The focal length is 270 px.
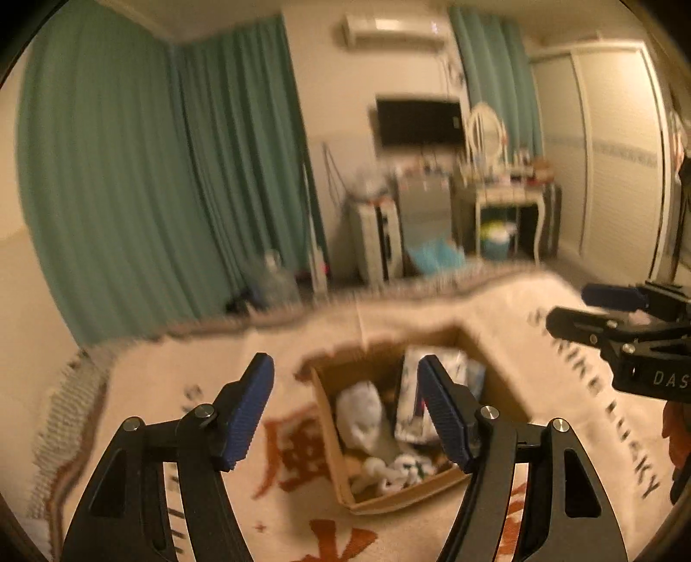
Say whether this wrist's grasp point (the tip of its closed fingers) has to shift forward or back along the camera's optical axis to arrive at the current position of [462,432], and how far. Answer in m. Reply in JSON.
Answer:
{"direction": "back", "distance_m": 0.062}

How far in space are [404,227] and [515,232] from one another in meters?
1.191

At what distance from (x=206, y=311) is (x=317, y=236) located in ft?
3.402

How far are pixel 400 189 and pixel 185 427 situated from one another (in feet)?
5.818

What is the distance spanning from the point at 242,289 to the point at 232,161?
1089mm

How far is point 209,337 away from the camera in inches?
21.97

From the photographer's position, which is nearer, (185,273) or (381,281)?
(185,273)

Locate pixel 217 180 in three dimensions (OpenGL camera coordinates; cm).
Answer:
(-98.9, 87.5, -181.4)

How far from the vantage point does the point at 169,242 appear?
1317 mm

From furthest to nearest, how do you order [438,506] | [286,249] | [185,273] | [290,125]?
[286,249] > [290,125] > [185,273] > [438,506]

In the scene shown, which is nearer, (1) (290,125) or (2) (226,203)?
(1) (290,125)

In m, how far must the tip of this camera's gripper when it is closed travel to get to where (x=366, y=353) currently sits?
0.213

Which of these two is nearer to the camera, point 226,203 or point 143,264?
point 143,264

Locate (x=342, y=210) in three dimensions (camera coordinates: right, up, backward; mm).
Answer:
(0, 633, -2033)

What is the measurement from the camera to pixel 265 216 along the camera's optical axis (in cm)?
203.3

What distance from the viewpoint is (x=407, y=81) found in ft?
5.182

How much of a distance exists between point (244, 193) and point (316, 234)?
0.680 meters

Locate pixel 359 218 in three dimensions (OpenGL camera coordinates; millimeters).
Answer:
(111, 472, -1708)

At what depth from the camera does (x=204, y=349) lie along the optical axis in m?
0.529

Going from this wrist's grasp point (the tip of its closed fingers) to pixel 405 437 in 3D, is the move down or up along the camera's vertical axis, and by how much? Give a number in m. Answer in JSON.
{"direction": "down", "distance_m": 0.135}

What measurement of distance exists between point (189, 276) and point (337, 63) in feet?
6.204

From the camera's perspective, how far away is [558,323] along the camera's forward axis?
0.121 metres

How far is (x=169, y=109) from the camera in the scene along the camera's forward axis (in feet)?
4.169

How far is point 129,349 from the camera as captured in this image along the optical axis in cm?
53.0

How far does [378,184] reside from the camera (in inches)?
66.47

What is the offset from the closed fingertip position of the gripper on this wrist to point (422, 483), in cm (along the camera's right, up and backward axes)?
(7.0, -13.4, -5.2)

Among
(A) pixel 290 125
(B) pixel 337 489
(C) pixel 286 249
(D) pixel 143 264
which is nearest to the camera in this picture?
(B) pixel 337 489
